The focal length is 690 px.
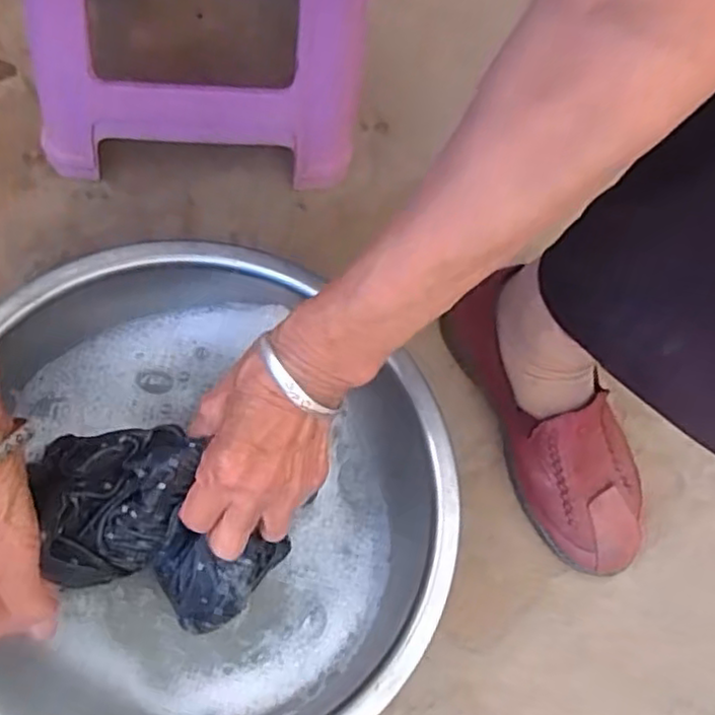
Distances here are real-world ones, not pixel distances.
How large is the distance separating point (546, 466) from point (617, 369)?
97mm

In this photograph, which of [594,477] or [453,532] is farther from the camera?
[594,477]

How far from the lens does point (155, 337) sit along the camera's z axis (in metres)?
0.517

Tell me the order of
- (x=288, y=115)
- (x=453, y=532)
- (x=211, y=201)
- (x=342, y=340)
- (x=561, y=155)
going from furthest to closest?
1. (x=211, y=201)
2. (x=288, y=115)
3. (x=453, y=532)
4. (x=342, y=340)
5. (x=561, y=155)

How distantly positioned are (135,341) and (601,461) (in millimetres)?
360

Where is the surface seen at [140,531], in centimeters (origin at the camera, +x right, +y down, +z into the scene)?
(-13.0, 10.5, 38.8)

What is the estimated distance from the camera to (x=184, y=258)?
47.4 centimetres

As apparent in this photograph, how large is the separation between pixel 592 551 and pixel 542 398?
0.121m

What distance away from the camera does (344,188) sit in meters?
0.658

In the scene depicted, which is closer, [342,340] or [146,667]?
[342,340]

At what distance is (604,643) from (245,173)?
49.1cm

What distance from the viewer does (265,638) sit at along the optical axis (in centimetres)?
46.1

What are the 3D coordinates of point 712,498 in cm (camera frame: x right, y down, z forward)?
(28.1, 11.9, 60.2)

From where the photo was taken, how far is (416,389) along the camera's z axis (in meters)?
0.473

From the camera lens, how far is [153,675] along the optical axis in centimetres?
44.0

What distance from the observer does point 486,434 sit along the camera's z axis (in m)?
0.591

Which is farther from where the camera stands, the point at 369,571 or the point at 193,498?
the point at 369,571

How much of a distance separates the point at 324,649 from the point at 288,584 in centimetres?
5.3

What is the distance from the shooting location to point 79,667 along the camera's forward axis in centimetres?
43.0

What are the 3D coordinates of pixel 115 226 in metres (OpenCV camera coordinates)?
(-0.218, -0.115, 0.599)

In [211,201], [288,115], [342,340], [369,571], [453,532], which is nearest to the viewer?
[342,340]

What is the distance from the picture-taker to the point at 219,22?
2.303 ft

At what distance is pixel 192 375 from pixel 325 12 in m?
0.271
